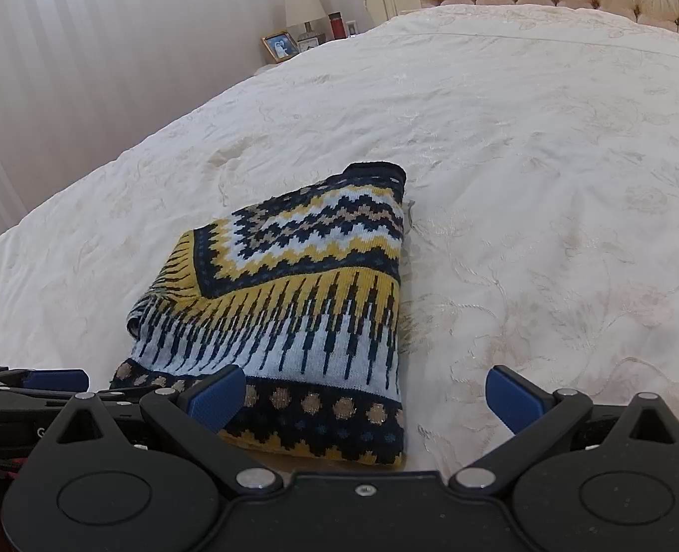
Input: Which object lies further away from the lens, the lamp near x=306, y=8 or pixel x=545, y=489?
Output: The lamp near x=306, y=8 lies farther out.
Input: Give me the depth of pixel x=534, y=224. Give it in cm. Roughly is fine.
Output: Somewhere near 30 cm.
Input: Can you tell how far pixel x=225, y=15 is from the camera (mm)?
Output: Roughly 1254 mm from the viewpoint.
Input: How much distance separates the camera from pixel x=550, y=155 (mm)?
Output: It's 374 mm away.
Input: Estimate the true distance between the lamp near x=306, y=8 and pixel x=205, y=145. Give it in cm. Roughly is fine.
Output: Straight line: 116 cm.
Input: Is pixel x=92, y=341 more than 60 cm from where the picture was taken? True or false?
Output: False.
